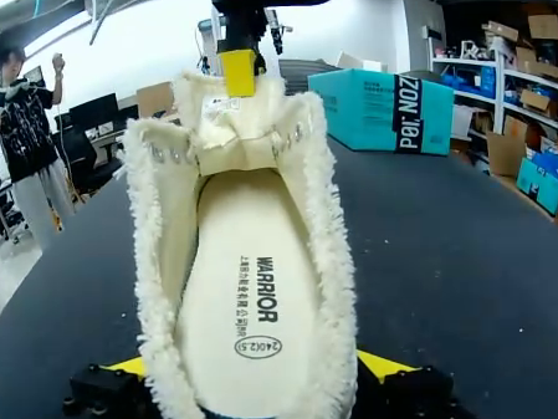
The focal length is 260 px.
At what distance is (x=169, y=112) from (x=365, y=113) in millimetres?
1534

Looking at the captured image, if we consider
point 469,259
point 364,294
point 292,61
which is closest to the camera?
point 364,294

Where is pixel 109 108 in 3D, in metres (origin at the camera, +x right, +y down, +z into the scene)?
(-1.900, -1.280, 2.430)

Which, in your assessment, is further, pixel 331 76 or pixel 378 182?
pixel 331 76

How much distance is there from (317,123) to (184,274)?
9.0cm

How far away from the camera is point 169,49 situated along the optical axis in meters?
2.454

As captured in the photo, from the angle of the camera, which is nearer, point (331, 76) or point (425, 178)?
point (425, 178)

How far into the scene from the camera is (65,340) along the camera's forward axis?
11.0 centimetres

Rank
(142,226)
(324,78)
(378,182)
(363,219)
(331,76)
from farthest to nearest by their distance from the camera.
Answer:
(324,78) > (331,76) > (378,182) > (363,219) > (142,226)

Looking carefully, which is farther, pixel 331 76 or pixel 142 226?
pixel 331 76

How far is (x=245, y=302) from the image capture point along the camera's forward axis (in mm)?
102

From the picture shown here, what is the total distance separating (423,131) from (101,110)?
314.0 cm

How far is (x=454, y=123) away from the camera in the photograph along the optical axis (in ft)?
4.958

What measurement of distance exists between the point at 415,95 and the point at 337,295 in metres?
0.457

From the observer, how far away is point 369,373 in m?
0.076

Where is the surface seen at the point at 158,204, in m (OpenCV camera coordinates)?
(-0.048, -0.003, 0.097)

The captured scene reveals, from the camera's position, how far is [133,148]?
0.095m

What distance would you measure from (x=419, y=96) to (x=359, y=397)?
481 mm

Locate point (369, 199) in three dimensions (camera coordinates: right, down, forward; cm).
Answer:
(9.4, -1.3, 26.2)

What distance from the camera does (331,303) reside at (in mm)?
76

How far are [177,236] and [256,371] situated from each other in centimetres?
7.0

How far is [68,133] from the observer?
1876 mm

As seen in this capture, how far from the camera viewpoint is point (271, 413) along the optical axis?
5.9cm
